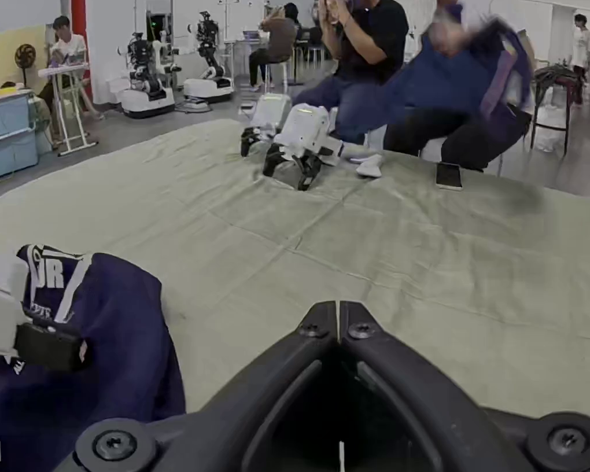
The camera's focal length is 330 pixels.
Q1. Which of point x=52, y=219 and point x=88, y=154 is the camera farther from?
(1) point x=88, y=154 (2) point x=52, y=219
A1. 1

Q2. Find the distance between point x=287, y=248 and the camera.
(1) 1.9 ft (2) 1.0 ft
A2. 1

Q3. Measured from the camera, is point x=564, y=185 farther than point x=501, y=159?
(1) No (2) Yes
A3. 1

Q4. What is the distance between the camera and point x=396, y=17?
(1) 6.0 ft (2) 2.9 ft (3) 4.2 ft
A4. 3

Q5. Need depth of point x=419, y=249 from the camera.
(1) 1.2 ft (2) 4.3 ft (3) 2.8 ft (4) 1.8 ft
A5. 4

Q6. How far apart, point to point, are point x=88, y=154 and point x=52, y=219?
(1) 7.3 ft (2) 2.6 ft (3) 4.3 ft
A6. 1

